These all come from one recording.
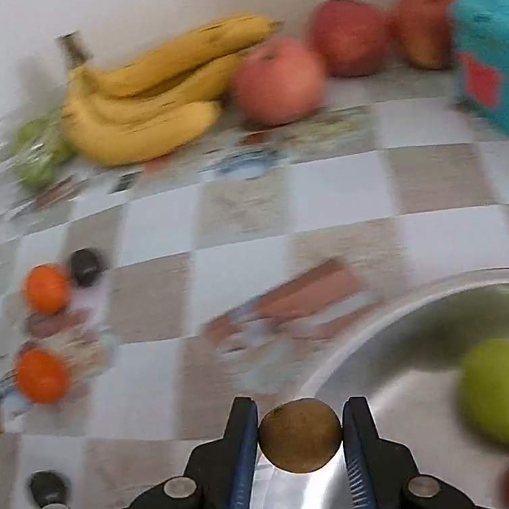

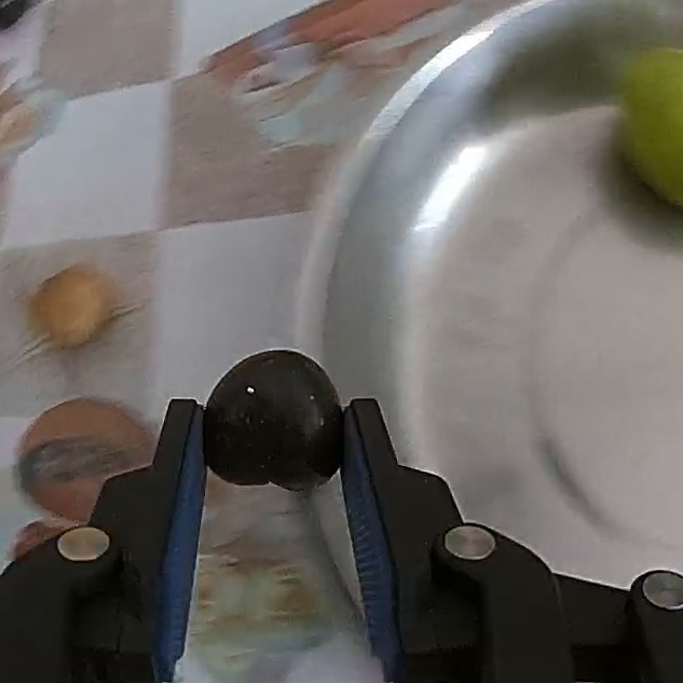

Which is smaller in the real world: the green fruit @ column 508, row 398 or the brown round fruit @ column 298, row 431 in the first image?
The brown round fruit.
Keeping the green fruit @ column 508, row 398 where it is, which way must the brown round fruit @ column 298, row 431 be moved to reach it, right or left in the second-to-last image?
Right.
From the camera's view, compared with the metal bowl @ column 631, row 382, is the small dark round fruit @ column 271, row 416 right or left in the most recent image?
Left.
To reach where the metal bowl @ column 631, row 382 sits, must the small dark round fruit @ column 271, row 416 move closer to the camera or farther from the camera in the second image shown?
Farther.
